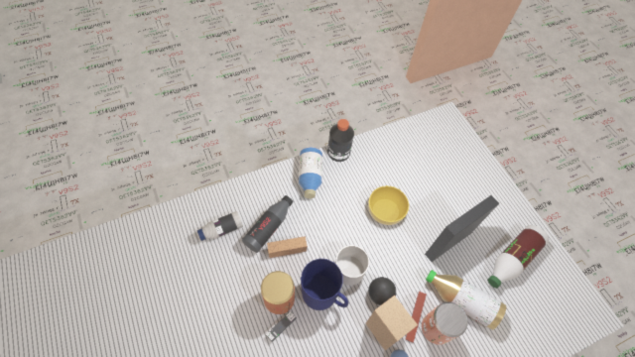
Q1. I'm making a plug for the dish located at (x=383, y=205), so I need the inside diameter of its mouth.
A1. Roughly 101 millimetres

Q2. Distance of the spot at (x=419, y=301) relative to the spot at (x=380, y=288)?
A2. Roughly 120 millimetres

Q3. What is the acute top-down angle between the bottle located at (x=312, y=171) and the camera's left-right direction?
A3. Roughly 89°

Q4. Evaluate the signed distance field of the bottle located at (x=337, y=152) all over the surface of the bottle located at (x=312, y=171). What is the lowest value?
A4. Roughly 24 millimetres

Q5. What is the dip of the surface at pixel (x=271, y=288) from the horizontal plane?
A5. Roughly 0°

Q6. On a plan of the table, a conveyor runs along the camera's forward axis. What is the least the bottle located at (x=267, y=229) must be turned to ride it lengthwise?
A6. Roughly 31°

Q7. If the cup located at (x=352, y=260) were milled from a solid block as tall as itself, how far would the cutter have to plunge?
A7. Roughly 70 millimetres

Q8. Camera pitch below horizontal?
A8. Roughly 60°

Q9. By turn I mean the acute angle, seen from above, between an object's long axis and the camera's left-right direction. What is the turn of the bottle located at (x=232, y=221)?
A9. Roughly 26°

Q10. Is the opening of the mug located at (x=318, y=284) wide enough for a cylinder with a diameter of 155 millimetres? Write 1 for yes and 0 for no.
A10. 0

